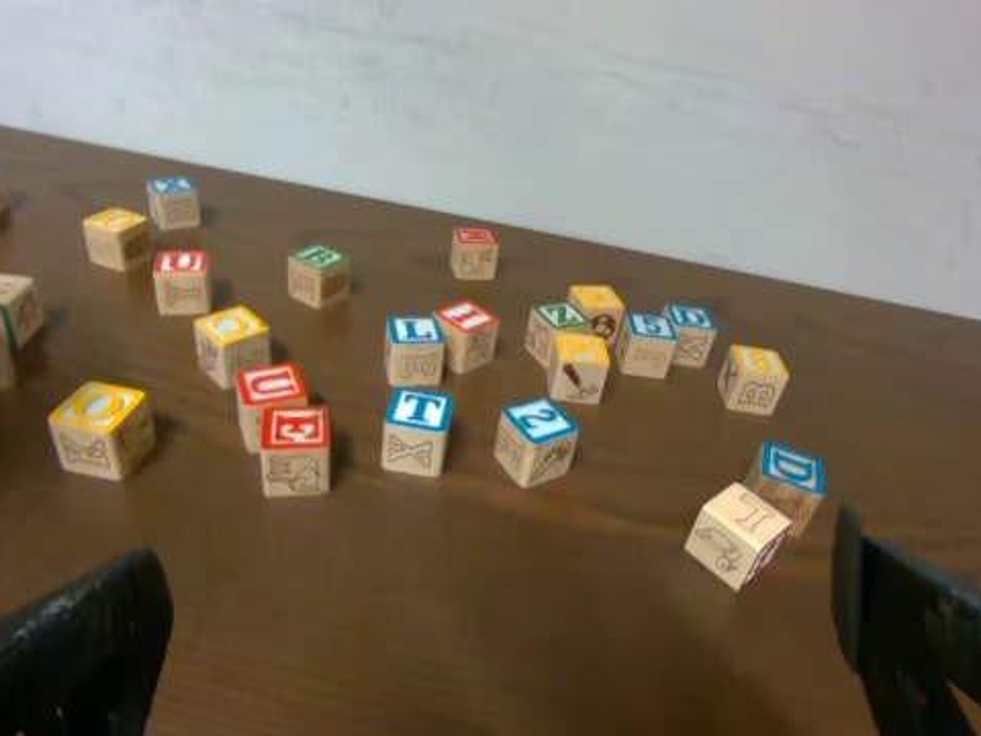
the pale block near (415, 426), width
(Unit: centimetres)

2.9

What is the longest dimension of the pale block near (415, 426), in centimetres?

4.1

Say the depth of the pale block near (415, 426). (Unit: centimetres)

31.0

